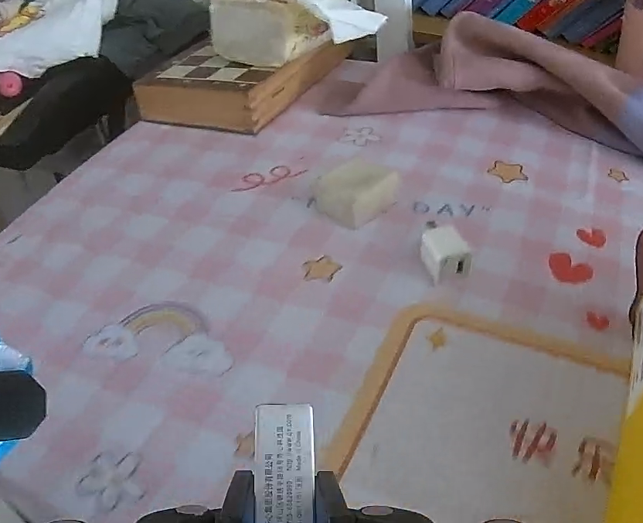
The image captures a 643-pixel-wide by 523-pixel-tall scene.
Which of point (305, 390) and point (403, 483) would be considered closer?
point (403, 483)

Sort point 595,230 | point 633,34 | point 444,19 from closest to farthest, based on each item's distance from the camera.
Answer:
1. point 595,230
2. point 633,34
3. point 444,19

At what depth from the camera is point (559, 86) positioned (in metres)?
0.516

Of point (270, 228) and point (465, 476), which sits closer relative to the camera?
point (465, 476)

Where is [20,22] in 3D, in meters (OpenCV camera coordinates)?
(-0.414, -0.357, 0.696)

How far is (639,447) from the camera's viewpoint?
235mm

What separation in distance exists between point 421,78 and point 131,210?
1.003 ft

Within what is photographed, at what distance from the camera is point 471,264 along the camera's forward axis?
1.288 feet

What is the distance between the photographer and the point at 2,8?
0.754 m

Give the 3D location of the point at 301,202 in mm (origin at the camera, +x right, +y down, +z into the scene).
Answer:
(-15, -47, 458)

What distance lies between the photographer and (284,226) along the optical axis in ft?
1.431

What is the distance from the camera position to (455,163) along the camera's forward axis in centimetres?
49.2

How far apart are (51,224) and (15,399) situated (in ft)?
1.238

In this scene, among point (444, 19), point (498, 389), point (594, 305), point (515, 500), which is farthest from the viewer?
point (444, 19)

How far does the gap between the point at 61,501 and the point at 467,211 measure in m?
0.347

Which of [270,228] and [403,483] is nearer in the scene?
[403,483]

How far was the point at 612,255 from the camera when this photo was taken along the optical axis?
1.301 feet

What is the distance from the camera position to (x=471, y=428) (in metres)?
0.296

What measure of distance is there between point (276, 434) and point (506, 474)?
0.190 meters

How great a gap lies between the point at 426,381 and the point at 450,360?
0.022 m

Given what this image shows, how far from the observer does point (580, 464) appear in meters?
0.273

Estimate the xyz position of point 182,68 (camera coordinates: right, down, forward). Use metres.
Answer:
(-0.142, -0.207, 0.578)

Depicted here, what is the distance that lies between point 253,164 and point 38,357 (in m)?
0.250
